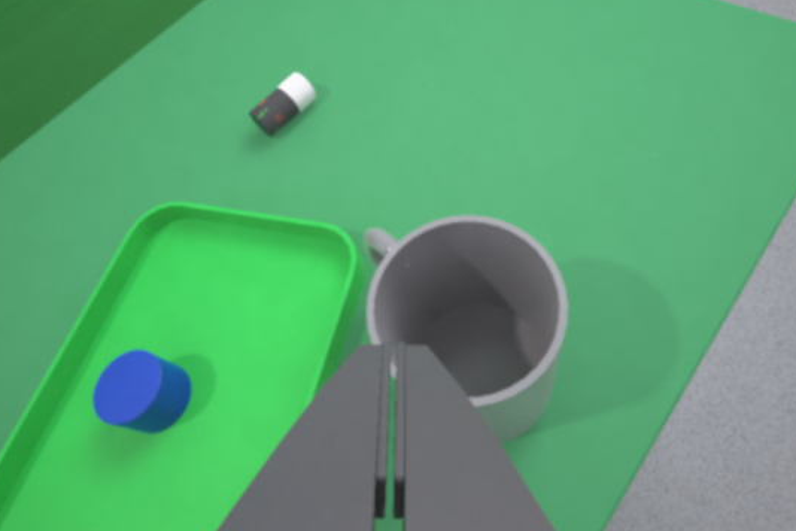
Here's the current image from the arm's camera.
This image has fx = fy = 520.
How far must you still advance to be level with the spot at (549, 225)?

~22.1 cm.

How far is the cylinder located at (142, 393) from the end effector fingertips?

~25.7 cm.

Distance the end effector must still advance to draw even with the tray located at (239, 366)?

~16.7 cm.

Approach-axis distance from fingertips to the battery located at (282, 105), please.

~33.0 cm.

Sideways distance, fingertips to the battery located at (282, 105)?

9.5 cm left.

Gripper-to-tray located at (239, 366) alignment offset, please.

10.2 cm left; 17.6 cm down.

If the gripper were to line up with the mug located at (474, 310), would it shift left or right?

Right.

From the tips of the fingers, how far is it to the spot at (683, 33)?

~41.0 cm.

